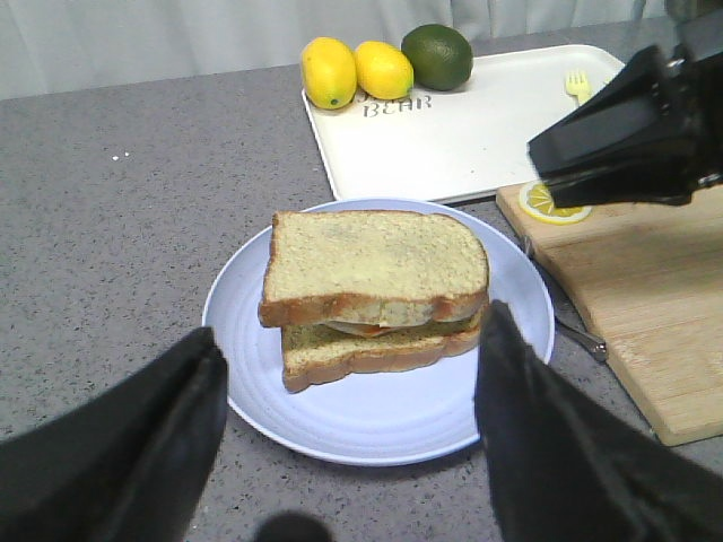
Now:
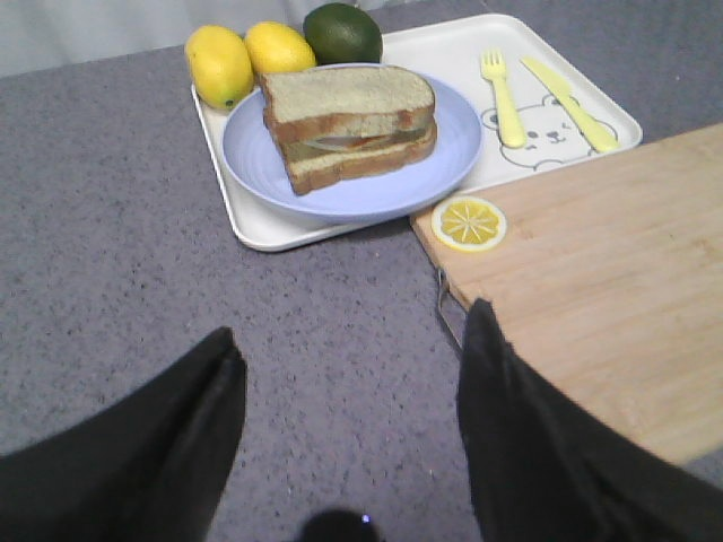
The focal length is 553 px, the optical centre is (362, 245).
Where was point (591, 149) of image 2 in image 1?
hidden
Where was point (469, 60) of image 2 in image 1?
[554, 80]
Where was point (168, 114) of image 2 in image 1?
[280, 113]
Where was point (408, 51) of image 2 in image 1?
[497, 73]
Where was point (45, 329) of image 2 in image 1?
[170, 261]
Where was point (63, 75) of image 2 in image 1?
[193, 82]
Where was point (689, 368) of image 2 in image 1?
out of view
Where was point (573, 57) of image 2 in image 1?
hidden
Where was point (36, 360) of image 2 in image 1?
[161, 283]
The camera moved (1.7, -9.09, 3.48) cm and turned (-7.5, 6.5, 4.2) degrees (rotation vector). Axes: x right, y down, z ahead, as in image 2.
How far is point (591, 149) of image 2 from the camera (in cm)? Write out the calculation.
In image 1: hidden, so can't triangulate
Depth ≈ 50.5 cm
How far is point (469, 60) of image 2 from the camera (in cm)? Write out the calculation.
In image 1: (554, 80)
Lens distortion: small
Without the rotation = (554, 80) rotated by (7.5, -6.5, -4.2) degrees = (478, -8)
Parallax in y = -8 − 60 = -68 px
Pixels from centre = -8 − 245 = -253 px
Depth = (focal length × move down − pixels from centre × move ahead) / parallax = (553 × (-9.09) − (-253) × 3.48) / (-68) = (-5026.77 − (-880.44)) / (-68) = -4146.33 / (-68) = 61.0 cm
